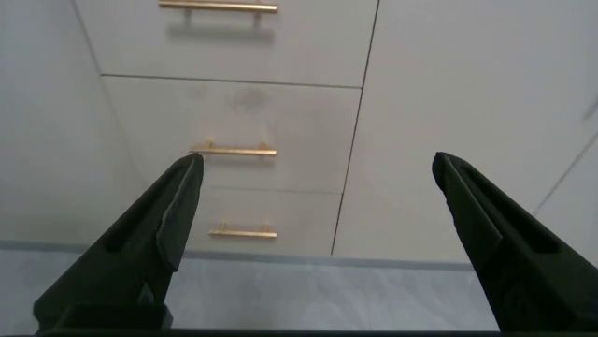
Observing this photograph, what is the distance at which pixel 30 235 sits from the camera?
0.799 meters

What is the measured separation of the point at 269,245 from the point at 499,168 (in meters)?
0.543

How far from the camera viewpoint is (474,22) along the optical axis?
0.415 meters

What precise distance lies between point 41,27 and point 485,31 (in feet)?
2.031

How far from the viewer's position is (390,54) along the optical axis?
44.6cm

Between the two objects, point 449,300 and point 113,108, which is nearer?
point 113,108

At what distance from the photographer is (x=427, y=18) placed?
411mm

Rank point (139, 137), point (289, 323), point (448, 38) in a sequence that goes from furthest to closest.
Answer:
1. point (289, 323)
2. point (139, 137)
3. point (448, 38)

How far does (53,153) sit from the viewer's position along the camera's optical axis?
23.20 inches

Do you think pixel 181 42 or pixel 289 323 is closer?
pixel 181 42

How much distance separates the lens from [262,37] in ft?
1.412

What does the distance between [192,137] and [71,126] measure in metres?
0.215

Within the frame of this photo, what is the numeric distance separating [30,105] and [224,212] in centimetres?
39.6

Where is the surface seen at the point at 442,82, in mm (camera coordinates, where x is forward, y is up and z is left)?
(475, 131, -225)

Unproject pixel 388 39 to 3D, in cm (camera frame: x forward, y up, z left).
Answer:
(43.2, 17.9, -12.7)

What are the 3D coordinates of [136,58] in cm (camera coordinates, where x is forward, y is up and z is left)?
(45.2, 16.1, 24.0)

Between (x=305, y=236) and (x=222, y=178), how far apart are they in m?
0.263

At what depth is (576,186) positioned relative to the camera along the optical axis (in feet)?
2.032

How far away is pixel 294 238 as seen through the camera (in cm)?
76.2

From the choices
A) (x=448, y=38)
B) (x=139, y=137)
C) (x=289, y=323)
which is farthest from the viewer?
(x=289, y=323)

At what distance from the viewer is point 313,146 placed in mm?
559

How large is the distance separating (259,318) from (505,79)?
27.63 inches
